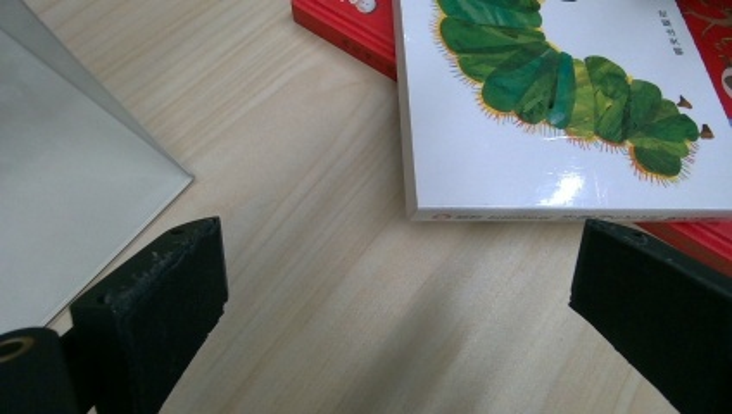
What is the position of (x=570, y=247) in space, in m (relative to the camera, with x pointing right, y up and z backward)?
(0.083, -0.016, -0.151)

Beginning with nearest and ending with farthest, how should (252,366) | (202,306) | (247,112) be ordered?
(202,306) < (252,366) < (247,112)

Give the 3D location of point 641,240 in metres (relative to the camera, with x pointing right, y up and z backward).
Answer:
(0.055, -0.007, -0.074)

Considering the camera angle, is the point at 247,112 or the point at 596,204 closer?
the point at 596,204

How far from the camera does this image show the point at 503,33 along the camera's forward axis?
0.15m

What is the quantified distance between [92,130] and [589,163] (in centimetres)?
19.1

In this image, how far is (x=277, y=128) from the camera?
15.7cm

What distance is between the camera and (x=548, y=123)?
14.0cm

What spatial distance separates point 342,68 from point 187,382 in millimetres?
139

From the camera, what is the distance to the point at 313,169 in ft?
0.50

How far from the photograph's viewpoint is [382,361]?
131 millimetres

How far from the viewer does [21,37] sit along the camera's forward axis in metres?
0.14

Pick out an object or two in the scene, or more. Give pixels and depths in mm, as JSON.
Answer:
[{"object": "white book", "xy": [518, 163], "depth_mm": 133}]

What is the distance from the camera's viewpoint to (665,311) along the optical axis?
6.7 cm

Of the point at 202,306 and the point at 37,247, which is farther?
the point at 37,247

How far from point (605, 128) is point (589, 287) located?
8.5 centimetres

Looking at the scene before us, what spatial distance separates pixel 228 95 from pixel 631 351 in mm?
161

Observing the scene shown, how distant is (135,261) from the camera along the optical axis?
66 mm
